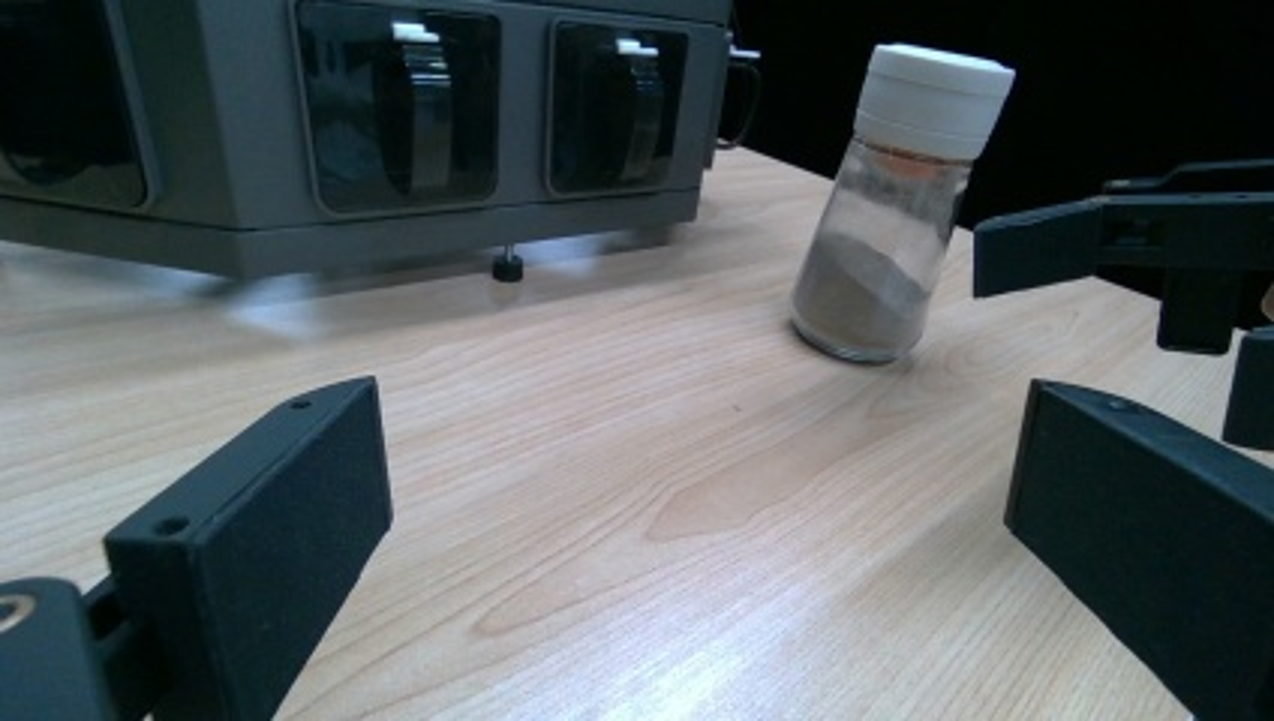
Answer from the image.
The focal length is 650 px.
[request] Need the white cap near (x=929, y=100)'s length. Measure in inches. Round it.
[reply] 2 inches.
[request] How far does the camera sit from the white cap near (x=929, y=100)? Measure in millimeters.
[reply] 268 millimeters.
